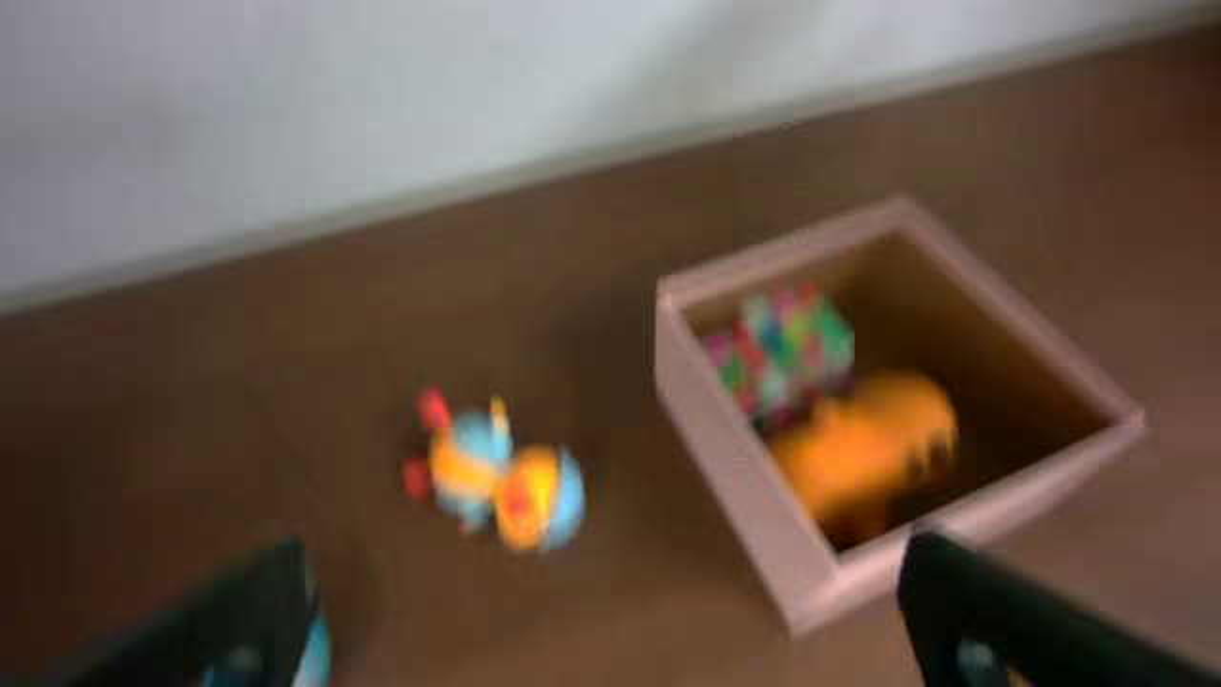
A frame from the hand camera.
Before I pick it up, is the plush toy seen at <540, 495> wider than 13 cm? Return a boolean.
false
